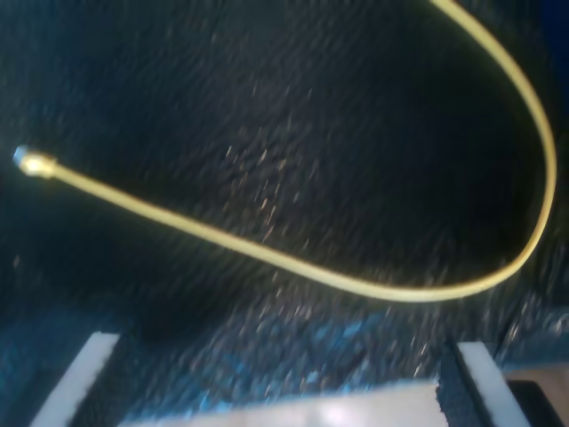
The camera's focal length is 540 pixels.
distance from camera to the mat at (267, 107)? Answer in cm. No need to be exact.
47 centimetres

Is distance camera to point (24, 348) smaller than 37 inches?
Yes

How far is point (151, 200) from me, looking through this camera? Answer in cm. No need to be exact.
44 centimetres

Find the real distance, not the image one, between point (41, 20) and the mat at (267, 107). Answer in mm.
220 millimetres

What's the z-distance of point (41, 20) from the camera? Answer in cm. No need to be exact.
49 centimetres

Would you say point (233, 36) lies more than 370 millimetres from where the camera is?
Yes

